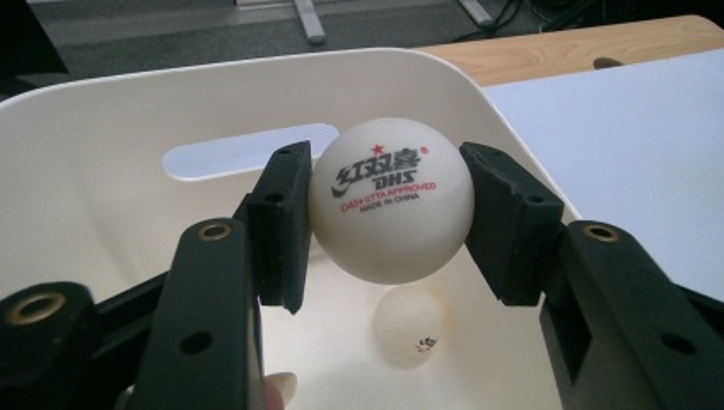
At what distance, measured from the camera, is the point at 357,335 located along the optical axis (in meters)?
0.223

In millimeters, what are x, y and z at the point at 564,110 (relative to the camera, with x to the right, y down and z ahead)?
(206, -95, 370)

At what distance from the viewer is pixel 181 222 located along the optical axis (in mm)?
190

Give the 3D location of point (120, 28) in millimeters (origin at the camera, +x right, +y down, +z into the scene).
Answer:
(-879, -646, 1342)

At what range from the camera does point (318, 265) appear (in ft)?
0.805

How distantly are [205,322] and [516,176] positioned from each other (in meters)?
0.075

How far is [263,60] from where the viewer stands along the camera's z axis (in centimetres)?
14.2

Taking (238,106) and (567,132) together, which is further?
(567,132)

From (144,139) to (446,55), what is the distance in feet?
1.206

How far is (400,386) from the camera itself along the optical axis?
211 millimetres

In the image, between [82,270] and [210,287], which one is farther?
[82,270]

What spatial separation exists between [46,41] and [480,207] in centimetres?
151.1

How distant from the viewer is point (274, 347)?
0.214 m

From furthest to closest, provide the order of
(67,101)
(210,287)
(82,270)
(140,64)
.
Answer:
(140,64) > (82,270) > (67,101) > (210,287)

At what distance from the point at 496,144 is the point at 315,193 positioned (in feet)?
0.249

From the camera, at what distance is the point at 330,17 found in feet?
5.087

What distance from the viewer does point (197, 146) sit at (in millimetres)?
284

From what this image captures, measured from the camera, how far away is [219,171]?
27.8cm

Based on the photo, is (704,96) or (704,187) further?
(704,96)

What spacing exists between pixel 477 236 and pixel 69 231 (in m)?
0.166

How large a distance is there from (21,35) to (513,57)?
138.9cm

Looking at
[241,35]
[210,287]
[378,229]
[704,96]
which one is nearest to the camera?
[210,287]

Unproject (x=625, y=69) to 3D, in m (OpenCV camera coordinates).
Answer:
(0.311, -0.158, 0.429)
